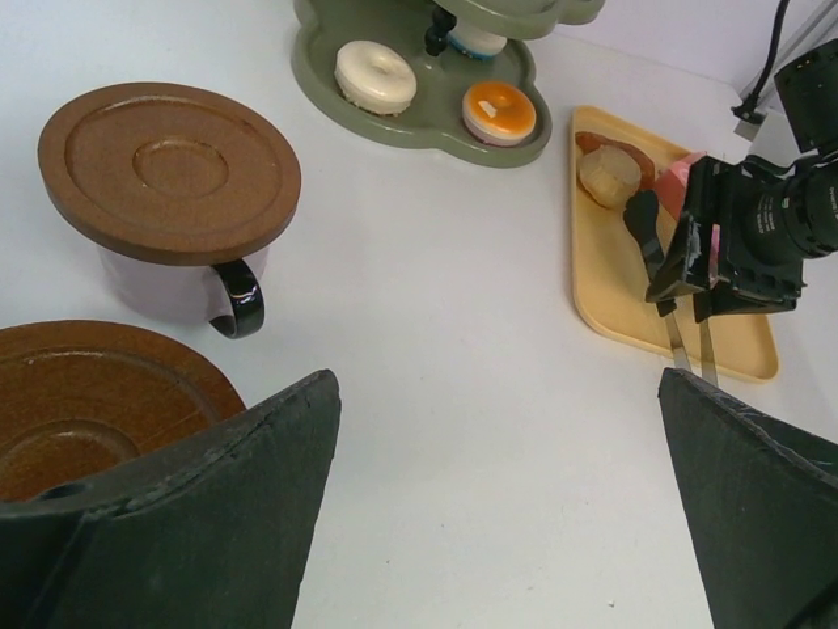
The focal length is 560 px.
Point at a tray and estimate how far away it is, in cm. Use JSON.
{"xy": [458, 75], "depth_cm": 56.3}
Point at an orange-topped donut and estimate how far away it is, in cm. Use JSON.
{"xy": [500, 114], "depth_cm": 51.7}
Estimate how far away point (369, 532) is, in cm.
31.2
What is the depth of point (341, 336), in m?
0.37
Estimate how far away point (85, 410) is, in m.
0.18
